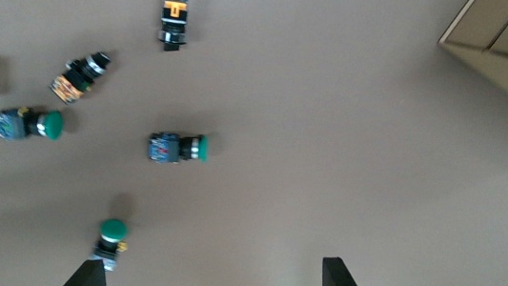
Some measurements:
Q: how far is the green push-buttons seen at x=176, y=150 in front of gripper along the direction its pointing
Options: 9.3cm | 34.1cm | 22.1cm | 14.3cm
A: 34.1cm
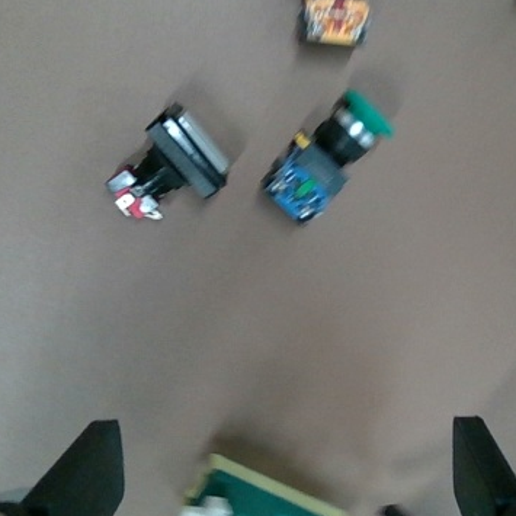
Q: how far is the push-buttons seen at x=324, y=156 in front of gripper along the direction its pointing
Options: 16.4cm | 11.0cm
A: 16.4cm
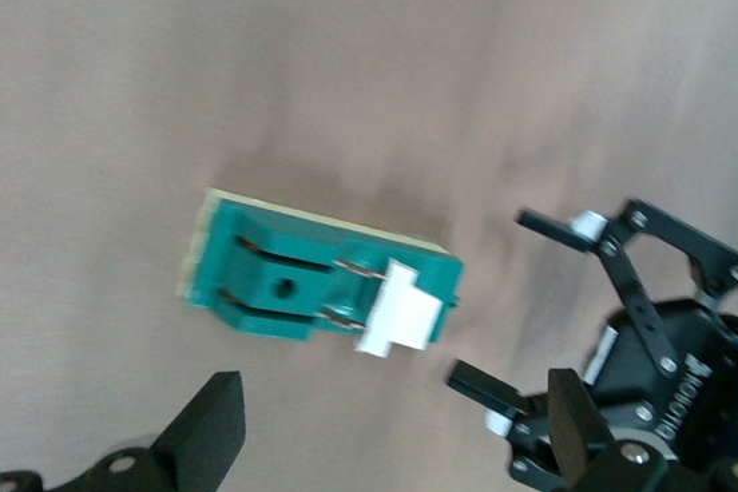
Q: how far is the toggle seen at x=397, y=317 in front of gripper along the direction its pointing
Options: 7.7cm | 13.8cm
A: 7.7cm
